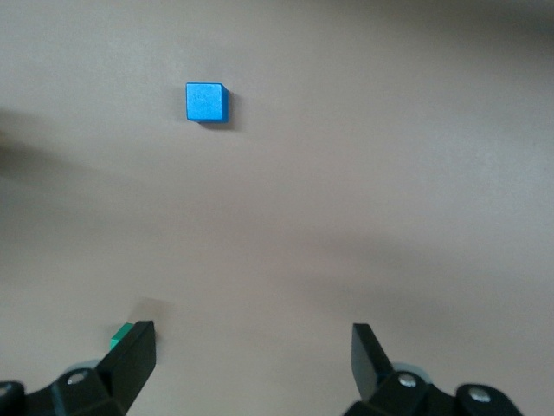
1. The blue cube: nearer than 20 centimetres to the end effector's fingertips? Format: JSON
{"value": false}
